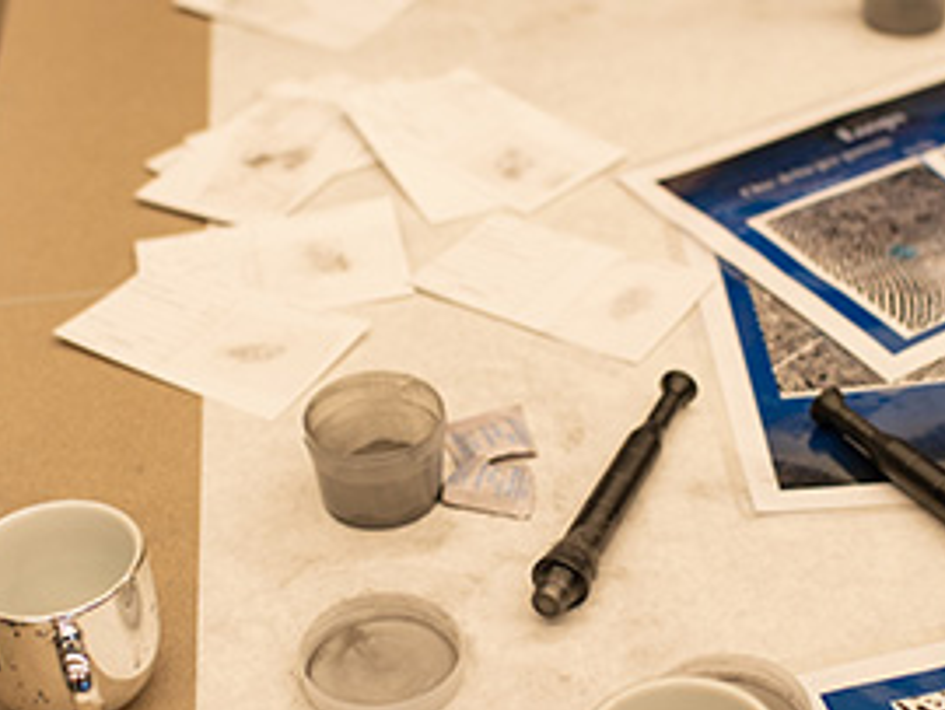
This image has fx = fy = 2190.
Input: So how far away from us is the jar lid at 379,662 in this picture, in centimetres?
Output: 78.3 cm
